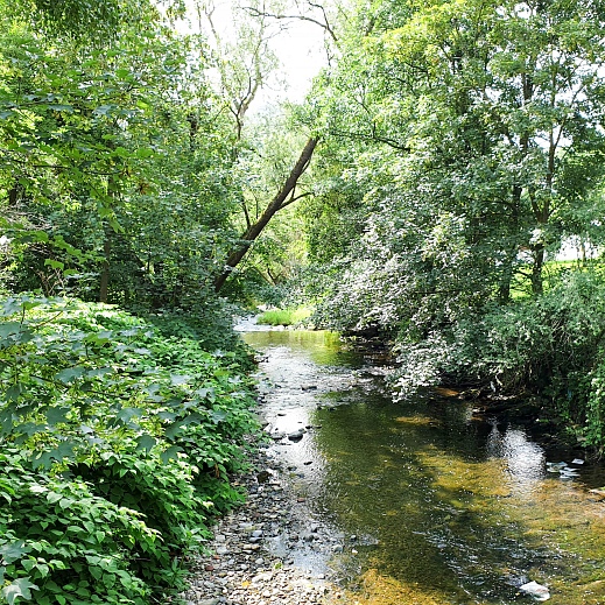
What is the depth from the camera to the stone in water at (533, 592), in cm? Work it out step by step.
Edges: (523, 584), (549, 598)
True size across the view ≈ 32.5 cm
Size in the image = √((549 - 523)² + (598 - 584)²) = 30 px
Focal length ≈ 540 px
Distance = focal length × true size / size in the image = 540 × 32.5 / 30 = 585.0 cm
